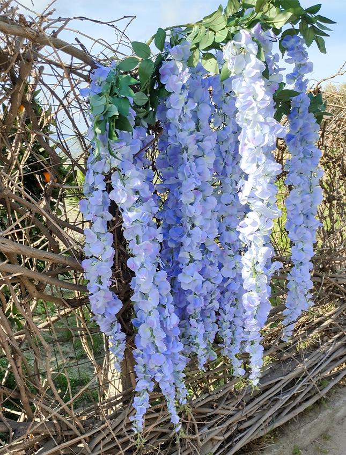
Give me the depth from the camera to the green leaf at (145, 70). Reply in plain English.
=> About 6.2 ft.
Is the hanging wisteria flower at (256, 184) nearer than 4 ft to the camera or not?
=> No.
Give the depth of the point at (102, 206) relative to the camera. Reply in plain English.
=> Around 6.2 ft.
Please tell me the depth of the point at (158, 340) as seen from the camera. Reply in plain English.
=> Close to 6.5 ft.
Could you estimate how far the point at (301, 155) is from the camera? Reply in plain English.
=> That's 7.3 ft.
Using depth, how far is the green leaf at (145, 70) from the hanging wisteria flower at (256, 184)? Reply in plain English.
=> Around 1.4 ft.
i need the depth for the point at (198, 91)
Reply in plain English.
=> 6.4 ft or so.
